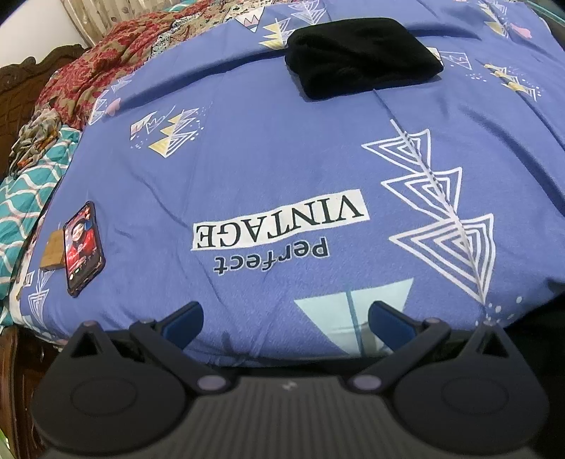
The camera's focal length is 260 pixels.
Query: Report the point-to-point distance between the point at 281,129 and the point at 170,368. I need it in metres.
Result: 0.308
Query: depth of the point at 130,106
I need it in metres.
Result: 0.542
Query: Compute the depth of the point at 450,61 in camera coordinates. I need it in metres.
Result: 0.321
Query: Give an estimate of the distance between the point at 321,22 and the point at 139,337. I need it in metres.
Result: 0.642
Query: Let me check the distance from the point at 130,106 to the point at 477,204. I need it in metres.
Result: 0.766
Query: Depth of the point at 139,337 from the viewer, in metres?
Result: 0.076
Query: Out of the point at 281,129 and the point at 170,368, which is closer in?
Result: point at 170,368
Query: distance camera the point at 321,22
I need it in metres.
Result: 0.429
